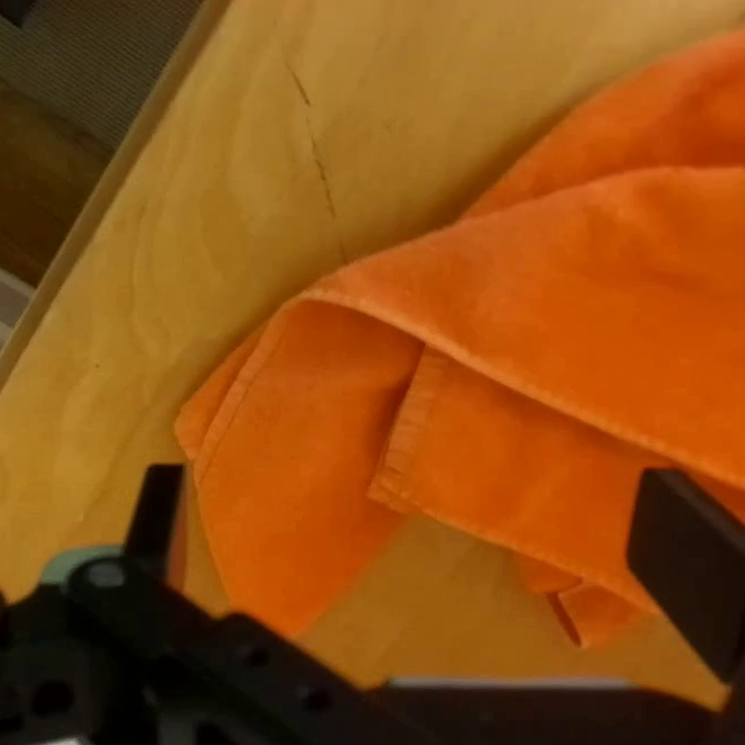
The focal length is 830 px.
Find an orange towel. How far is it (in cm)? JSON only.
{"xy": [682, 305], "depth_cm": 34.0}
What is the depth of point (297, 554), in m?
0.44
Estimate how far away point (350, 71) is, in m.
0.37
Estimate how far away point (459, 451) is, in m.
0.39
